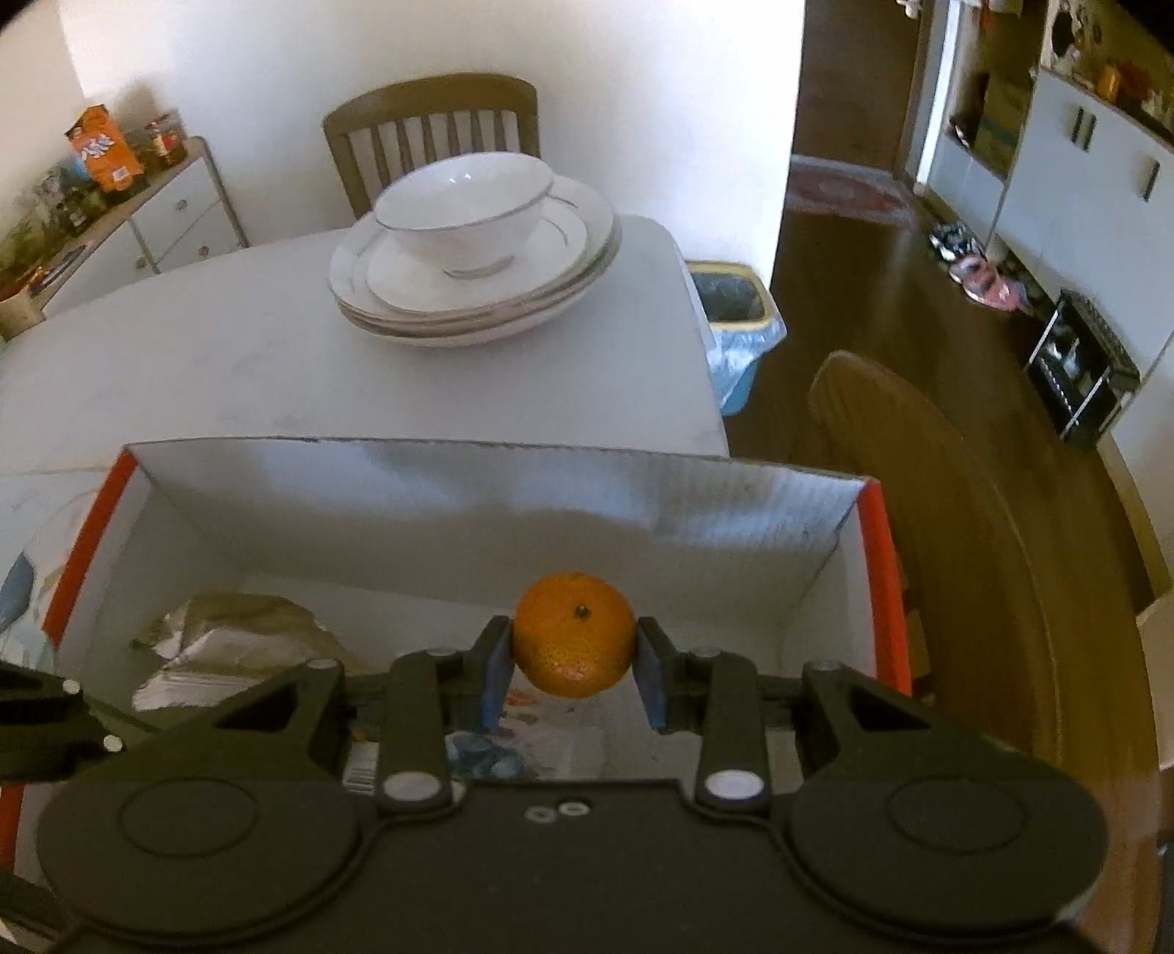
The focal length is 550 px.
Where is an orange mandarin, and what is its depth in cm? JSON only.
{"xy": [574, 635], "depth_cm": 13.5}
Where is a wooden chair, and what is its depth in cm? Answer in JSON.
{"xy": [434, 133], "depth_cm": 88.0}
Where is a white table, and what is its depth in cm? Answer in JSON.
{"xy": [184, 382], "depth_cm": 36.2}
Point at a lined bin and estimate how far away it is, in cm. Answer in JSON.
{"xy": [734, 316], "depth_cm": 108.9}
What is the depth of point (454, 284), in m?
0.335
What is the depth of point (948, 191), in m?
1.792
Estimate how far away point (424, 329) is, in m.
0.300
